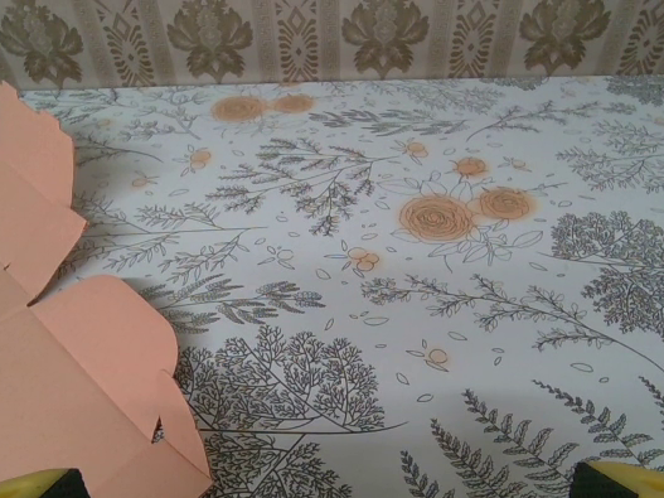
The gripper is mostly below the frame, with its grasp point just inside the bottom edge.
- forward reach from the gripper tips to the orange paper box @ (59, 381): 10 centimetres
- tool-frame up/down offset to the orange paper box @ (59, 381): 5 centimetres down
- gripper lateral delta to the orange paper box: 11 centimetres to the left
